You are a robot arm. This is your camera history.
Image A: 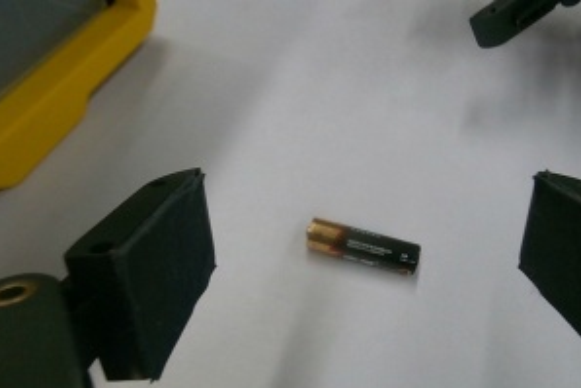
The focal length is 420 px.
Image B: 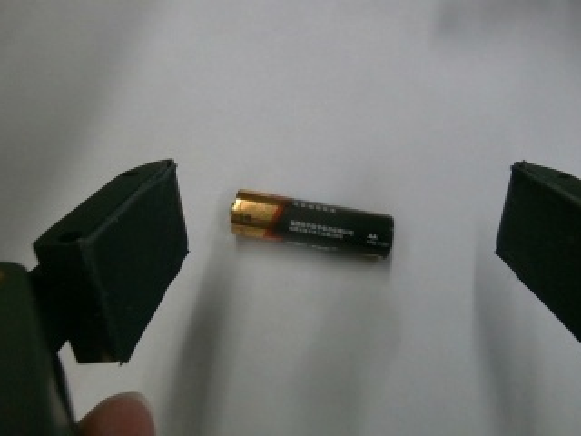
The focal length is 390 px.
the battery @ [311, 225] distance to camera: 12 centimetres
